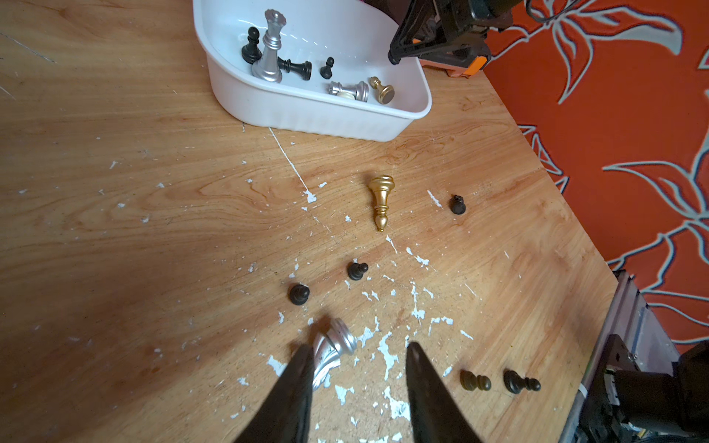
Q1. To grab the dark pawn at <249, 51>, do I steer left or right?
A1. left

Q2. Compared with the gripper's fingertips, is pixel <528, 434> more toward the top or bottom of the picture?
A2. bottom

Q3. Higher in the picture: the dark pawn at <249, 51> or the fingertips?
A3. the dark pawn at <249, 51>

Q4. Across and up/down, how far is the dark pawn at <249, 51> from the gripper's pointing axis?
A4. left by 4.6 in, up by 4.5 in

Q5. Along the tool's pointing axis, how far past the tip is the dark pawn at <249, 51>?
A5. roughly 9.9 in

